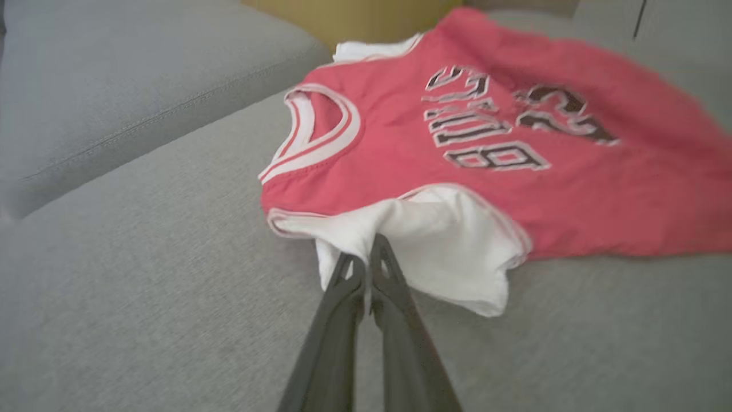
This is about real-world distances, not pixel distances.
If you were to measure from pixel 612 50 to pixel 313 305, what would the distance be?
0.474 meters

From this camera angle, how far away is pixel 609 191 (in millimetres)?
186

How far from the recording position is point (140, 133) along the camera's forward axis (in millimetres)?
376

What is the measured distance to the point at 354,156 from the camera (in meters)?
0.212

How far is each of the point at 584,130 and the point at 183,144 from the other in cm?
37.0

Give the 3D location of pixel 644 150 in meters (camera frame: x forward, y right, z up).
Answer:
(0.207, 0.216, 0.053)

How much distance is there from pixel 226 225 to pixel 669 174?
0.319 meters

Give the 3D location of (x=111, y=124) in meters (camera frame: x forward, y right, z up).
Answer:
(0.364, -0.345, 0.128)

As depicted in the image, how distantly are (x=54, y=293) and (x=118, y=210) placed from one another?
0.072 m

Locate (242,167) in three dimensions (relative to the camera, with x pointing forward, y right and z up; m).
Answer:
(0.231, -0.103, 0.043)

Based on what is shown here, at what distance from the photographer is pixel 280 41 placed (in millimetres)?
485

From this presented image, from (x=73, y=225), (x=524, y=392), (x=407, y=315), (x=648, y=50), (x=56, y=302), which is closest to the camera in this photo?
(x=407, y=315)

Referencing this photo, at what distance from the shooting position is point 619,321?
0.487 ft

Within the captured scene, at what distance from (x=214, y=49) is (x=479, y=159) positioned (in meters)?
0.472

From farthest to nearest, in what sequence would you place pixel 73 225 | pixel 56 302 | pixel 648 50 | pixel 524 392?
pixel 648 50, pixel 73 225, pixel 56 302, pixel 524 392

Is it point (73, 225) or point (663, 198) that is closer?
point (663, 198)

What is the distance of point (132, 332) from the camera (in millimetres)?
151

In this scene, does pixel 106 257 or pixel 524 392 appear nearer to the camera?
pixel 524 392

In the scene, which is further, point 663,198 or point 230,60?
point 230,60

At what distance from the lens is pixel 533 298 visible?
0.154 meters

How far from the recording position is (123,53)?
44.0 centimetres

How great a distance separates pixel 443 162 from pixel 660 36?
2.661 feet

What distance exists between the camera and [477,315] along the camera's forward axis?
0.150 m
